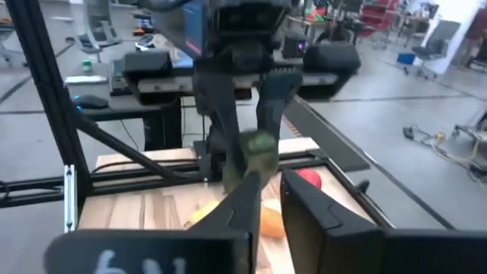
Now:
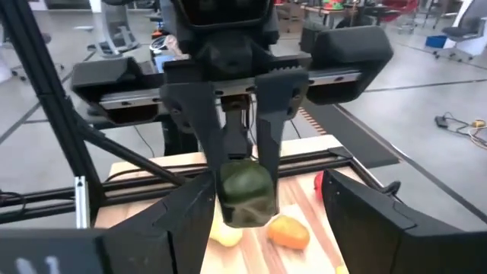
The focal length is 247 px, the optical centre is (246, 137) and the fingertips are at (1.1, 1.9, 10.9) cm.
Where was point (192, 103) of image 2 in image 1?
[216, 90]
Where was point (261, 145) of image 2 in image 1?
[265, 125]
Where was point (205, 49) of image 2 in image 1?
[227, 50]
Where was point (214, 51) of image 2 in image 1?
[235, 52]
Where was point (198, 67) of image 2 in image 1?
[219, 64]
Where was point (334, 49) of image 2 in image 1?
[321, 58]
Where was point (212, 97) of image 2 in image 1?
[230, 87]
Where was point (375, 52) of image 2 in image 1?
[349, 64]
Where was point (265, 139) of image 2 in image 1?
[268, 121]
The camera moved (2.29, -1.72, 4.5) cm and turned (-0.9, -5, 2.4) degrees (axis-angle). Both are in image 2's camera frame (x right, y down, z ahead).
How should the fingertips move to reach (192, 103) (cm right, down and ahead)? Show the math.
Same point in image 1: (216, 90)
Lens distortion: small
With the camera's turn undone = (216, 90) rotated by (0.9, 5, -2.4) degrees = (236, 87)
Disparity in x = 236 - 192 = 44 px
Pixels from centre = 236 - 246 = -10 px
Depth = (focal length * move right - pixels from centre * move ahead) / disparity = (247 * 2.29 - (-10) * 4.5) / 44 = (565.63 - (-45)) / 44 = 610.63 / 44 = 13.9 cm
Right of the camera = (x - centre x) * depth / focal length = (192 - 246) * 13.9 / 247 = -3.0 cm
Down from the camera = (y - centre y) * depth / focal length = (103 - 137) * 13.9 / 247 = -1.9 cm
From the fingertips = (right, down, depth) - fingertips = (-3.0, -1.9, 13.9) - (1.1, 1.9, 10.9) = (-4.1, -3.8, 3.0) cm
Between the fingers? no
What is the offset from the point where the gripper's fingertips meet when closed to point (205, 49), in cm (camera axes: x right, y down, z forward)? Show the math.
Same point in image 1: (227, 50)
Lens distortion: small
With the camera's turn undone = (227, 50) rotated by (0.9, 5, -2.4) degrees = (245, 46)
Disparity in x = 245 - 205 = 40 px
Pixels from centre = 245 - 246 = -1 px
Depth = (focal length * move right - pixels from centre * move ahead) / disparity = (247 * 2.29 - (-1) * 4.5) / 40 = (565.63 - (-4.5)) / 40 = 570.13 / 40 = 14.3 cm
Right of the camera = (x - centre x) * depth / focal length = (205 - 246) * 14.3 / 247 = -2.4 cm
Down from the camera = (y - centre y) * depth / focal length = (49 - 137) * 14.3 / 247 = -5.1 cm
From the fingertips = (right, down, depth) - fingertips = (-2.4, -5.1, 14.3) - (1.1, 1.9, 10.9) = (-3.5, -7.0, 3.4) cm
Between the fingers? no
